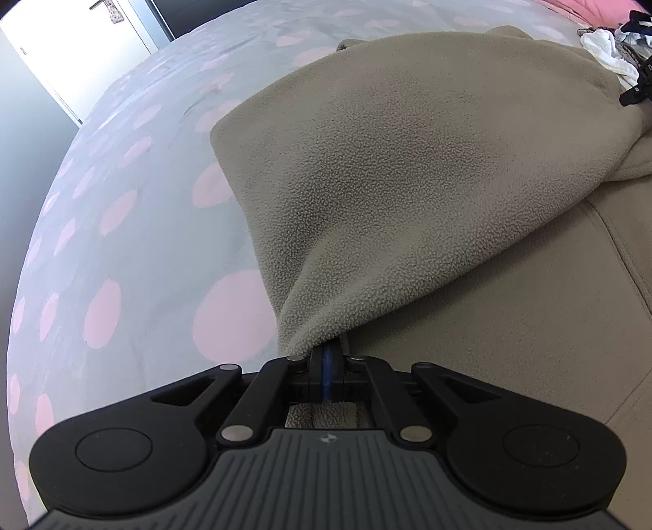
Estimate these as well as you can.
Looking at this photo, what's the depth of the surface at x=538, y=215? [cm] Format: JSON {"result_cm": 12.7}
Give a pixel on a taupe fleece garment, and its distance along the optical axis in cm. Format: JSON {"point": [407, 171], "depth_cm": 14.0}
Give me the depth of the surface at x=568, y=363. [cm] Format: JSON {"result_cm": 12.9}
